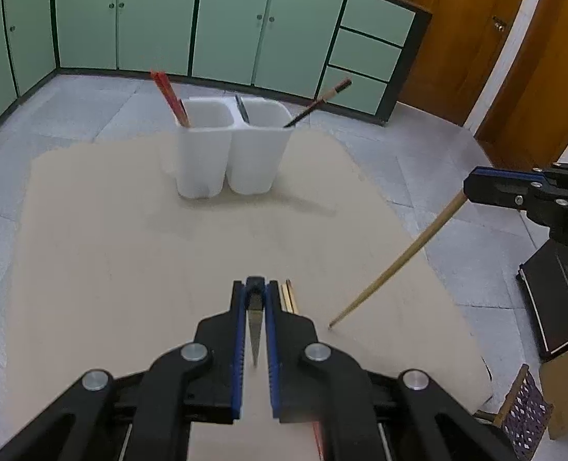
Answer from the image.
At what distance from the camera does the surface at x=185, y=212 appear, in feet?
1.4
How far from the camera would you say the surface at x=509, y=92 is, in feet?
6.1
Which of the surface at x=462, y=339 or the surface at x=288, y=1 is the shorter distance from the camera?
surface at x=462, y=339
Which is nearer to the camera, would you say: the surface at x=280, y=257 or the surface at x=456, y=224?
surface at x=280, y=257
